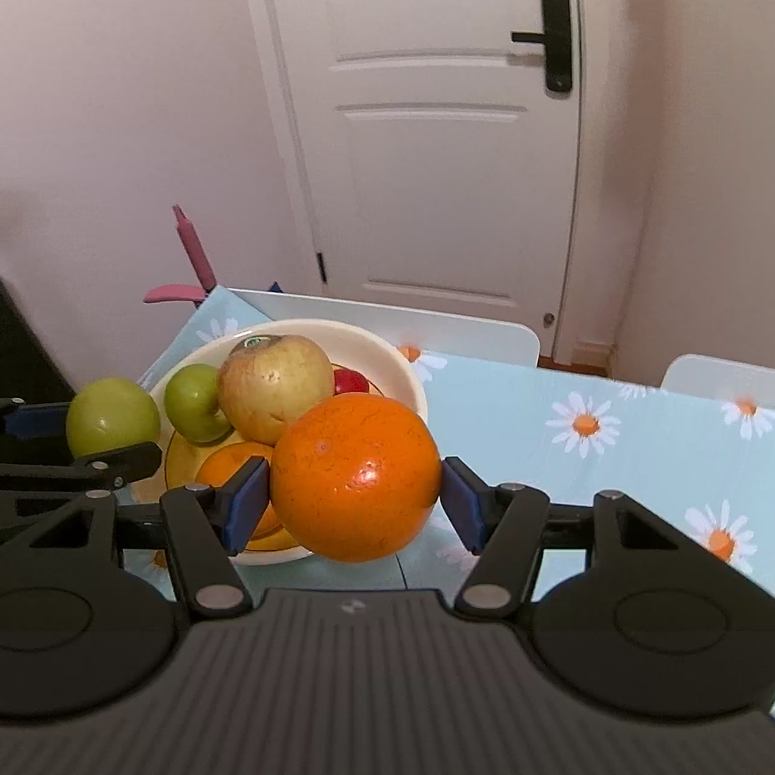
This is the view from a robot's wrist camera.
Sorting the image centre and the green apple @ column 191, row 402 by x descending, which comes first, the object or the centre?
The centre

If the green apple @ column 191, row 402 drifted to the right in the image and the orange @ column 357, row 465 didn't move, would the two get closer horizontally?
Yes

